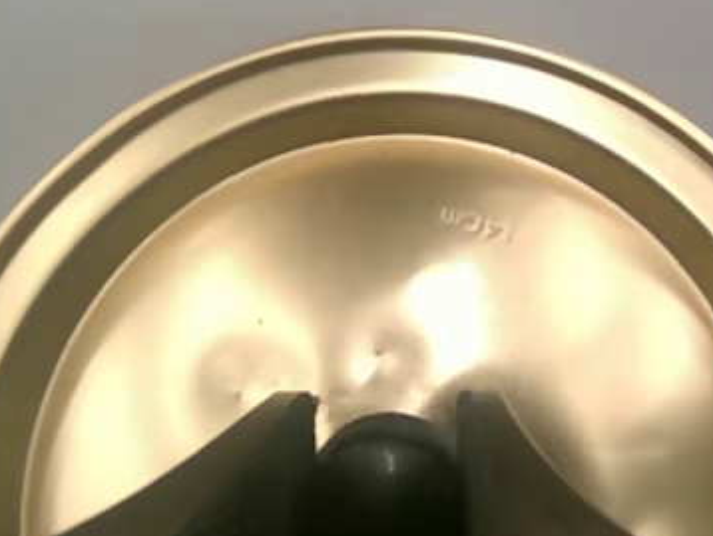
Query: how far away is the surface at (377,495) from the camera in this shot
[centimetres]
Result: The surface at (377,495) sits about 11.3cm away.
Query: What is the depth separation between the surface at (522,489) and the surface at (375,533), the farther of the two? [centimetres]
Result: The surface at (375,533) is 2.6cm farther back.
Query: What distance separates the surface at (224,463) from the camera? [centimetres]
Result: 9.8cm.
